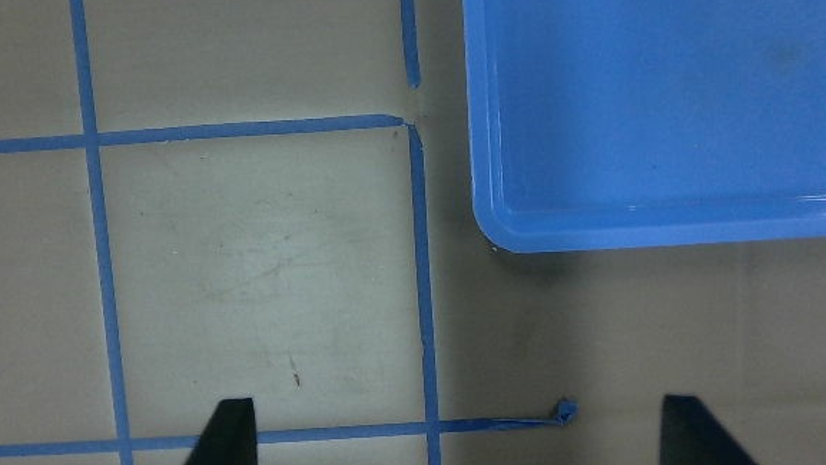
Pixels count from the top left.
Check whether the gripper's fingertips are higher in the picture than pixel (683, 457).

yes

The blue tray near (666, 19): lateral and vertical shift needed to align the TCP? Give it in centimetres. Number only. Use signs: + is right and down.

(17.4, -12.9)

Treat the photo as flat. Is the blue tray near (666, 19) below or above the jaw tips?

above

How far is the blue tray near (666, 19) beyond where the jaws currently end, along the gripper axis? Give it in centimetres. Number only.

33.6

